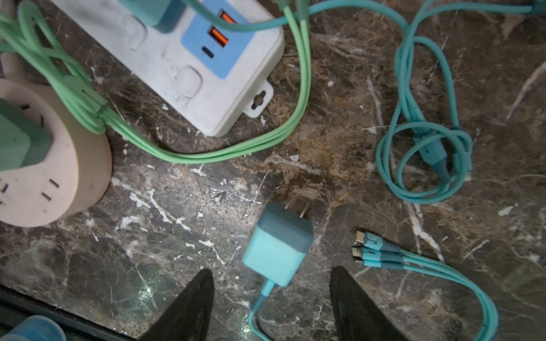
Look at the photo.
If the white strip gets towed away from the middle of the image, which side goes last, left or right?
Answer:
right
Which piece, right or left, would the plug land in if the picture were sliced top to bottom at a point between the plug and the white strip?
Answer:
right
